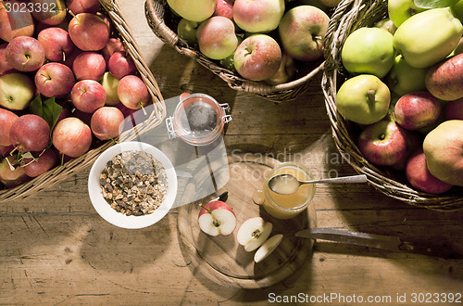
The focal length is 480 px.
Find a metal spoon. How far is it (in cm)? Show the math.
Position in the image: (294, 184)
Opposite edges: (269, 185), (366, 178)
Span in pixels = sqrt((366 - 269)^2 + (185 - 178)^2) = 97 px
Physical span ≈ 15.3 cm
Distance from the camera = focal length * physical span / span in pixels = 480 * 15.3 / 97 = 75.7 cm
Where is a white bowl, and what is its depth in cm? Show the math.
Position in the image: (120, 216)
Opposite edges: (88, 190), (176, 183)
Span in pixels = sqrt((176 - 88)^2 + (190 - 183)^2) = 88 px
Physical span ≈ 14.1 cm
Distance from the camera = focal length * physical span / span in pixels = 480 * 14.1 / 88 = 76.9 cm
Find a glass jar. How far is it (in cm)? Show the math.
Position in the image: (198, 120)
Opposite edges: (168, 127), (229, 108)
Span in pixels = sqrt((229 - 168)^2 + (127 - 108)^2) = 64 px
Physical span ≈ 10.6 cm
Distance from the camera = focal length * physical span / span in pixels = 480 * 10.6 / 64 = 79.5 cm
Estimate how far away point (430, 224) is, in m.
0.818
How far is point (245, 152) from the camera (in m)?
0.829
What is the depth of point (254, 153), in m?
0.827
